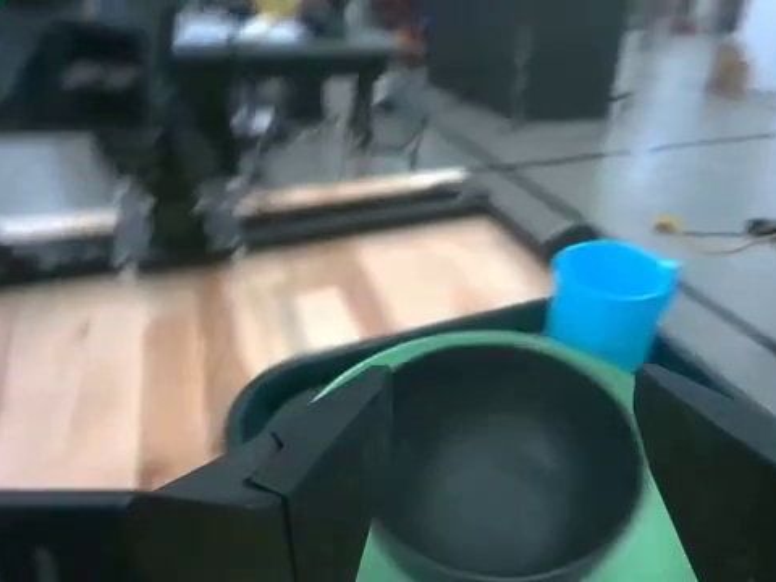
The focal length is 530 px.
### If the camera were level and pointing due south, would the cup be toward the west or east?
west

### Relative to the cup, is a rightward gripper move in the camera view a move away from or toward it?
toward

